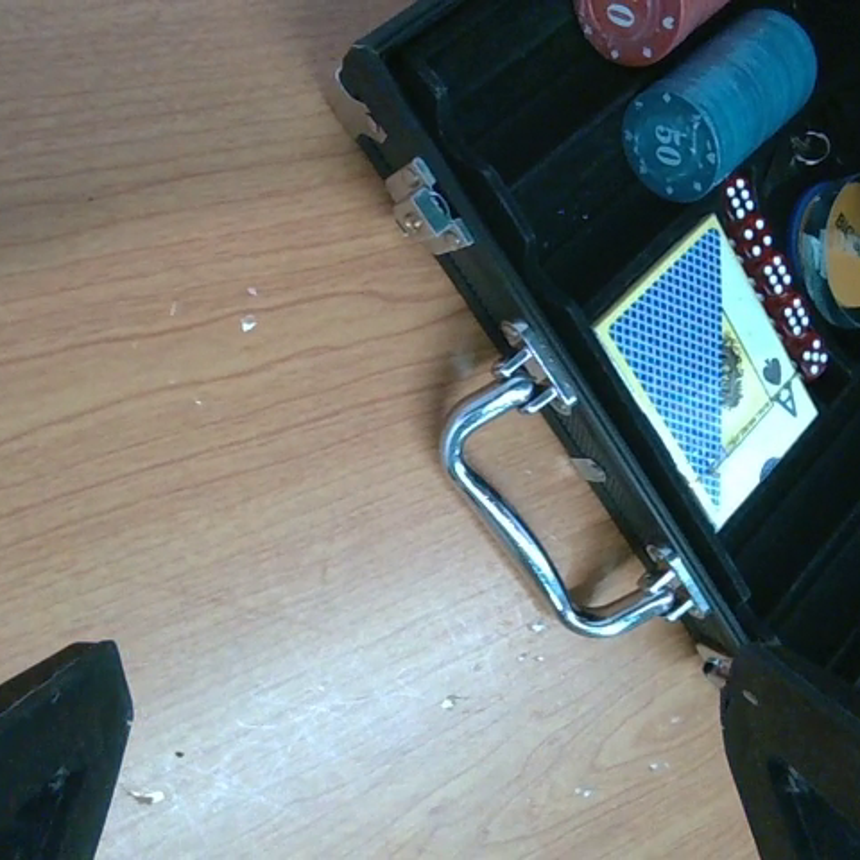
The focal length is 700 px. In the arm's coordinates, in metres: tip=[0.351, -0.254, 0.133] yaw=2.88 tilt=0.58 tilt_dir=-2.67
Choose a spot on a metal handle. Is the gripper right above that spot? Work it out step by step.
Metal handle: pixel (662, 599)
Going straight down, the gripper lands at: (245, 531)
Error right in the picture ≈ 0.134 m
Error up in the picture ≈ -0.030 m
Picture right, in the arm's axes = (cos(yaw), sin(yaw)) = (cos(2.88), sin(2.88)) = (-0.966, 0.259)
Picture up, in the arm's axes = (-sin(yaw), cos(yaw)) = (-0.259, -0.966)
Move = error right × picture right + error up × picture up = 0.134 × (-0.966, 0.259) + (-0.030) × (-0.259, -0.966) = (-0.122, 0.064) m
Target = tip + move = (0.351, -0.254) + (-0.122, 0.064) = (0.229, -0.190) m
Length of the move = √((-0.122)² + 0.064²) = 0.138 m
Lined up (within 0.02 m)? 0.138 ≥ 0.02, so no
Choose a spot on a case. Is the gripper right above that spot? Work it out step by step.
Case: pixel (482, 106)
Going straight down, the gripper lands at: (245, 531)
Error right in the picture ≈ 0.069 m
Error up in the picture ≈ 0.126 m
Picture right, in the arm's axes = (cos(yaw), sin(yaw)) = (cos(2.88), sin(2.88)) = (-0.966, 0.259)
Picture up, in the arm's axes = (-sin(yaw), cos(yaw)) = (-0.259, -0.966)
Move = error right × picture right + error up × picture up = 0.069 × (-0.966, 0.259) + 0.126 × (-0.259, -0.966) = (-0.099, -0.104) m
Target = tip + move = (0.351, -0.254) + (-0.099, -0.104) = (0.252, -0.358) m
Length of the move = √((-0.099)² + (-0.104)²) = 0.144 m
Lined up (within 0.02 m)? 0.144 ≥ 0.02, so no
